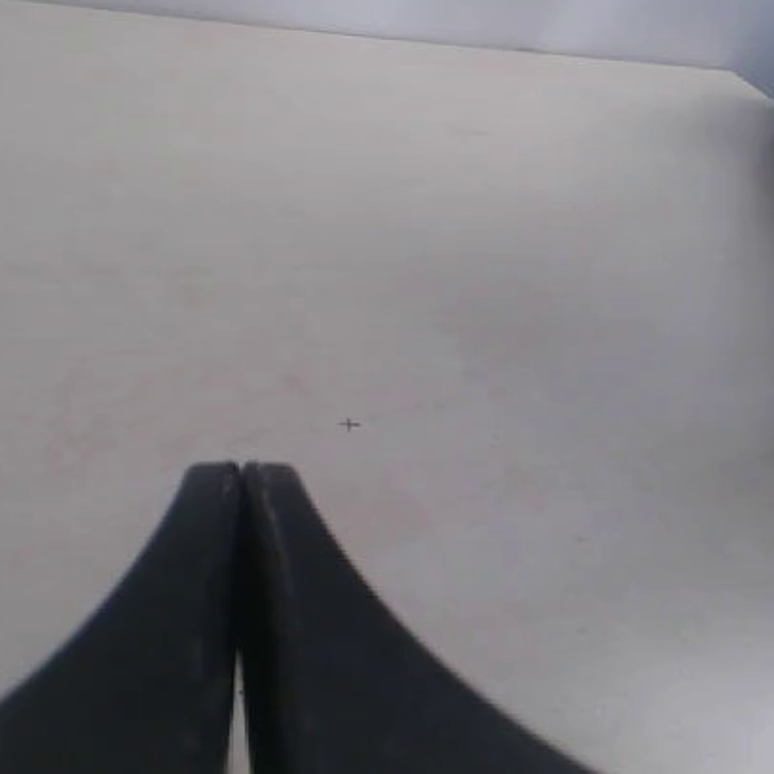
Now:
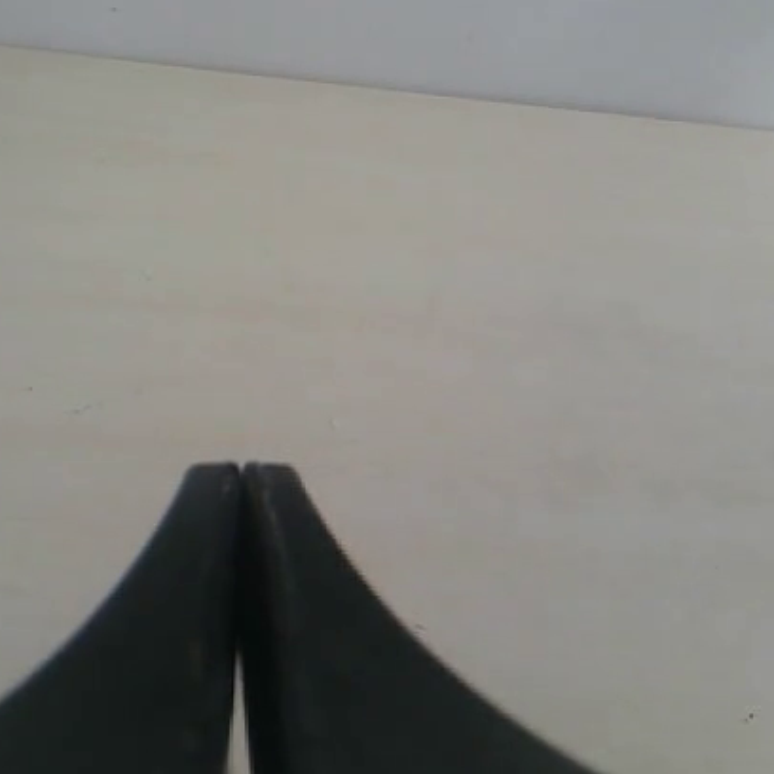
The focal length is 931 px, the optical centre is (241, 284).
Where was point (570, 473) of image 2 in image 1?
[72, 444]
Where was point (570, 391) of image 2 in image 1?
[79, 345]
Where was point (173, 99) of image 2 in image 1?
out of view
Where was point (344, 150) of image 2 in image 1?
out of view
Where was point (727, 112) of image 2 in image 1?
[254, 13]
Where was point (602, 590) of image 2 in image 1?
[97, 578]
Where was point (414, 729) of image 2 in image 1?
on the gripper
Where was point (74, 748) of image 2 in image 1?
on the gripper
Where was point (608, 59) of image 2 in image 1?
out of view
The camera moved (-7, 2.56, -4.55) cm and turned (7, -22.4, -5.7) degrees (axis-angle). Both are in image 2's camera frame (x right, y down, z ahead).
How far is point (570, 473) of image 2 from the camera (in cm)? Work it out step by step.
Match in image 1: (72, 444)
Lens distortion: small
Corrected for the turn = (72, 444) rotated by (-7, 22.4, 5.7) degrees = (419, 566)
Parallax in x = 419 - 570 = -151 px
Pixels from centre = 419 - 241 = 178 px
Depth = (focal length · move right - pixels from centre · move ahead) / parallax = (931 · (-7) - 178 · (-4.55)) / (-151) = (-6517 - (-809.9)) / (-151) = -5707.1 / (-151) = 37.8 cm
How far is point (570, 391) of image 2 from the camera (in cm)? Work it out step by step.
Match in image 1: (79, 345)
Lens distortion: small
Corrected for the turn = (79, 345) rotated by (-7, 22.4, 5.7) degrees = (437, 465)
Parallax in x = 437 - 570 = -133 px
Pixels from centre = 437 - 241 = 196 px
Depth = (focal length · move right - pixels from centre · move ahead) / parallax = (931 · (-7) - 196 · (-4.55)) / (-133) = (-6517 - (-891.8)) / (-133) = -5625.2 / (-133) = 42.3 cm
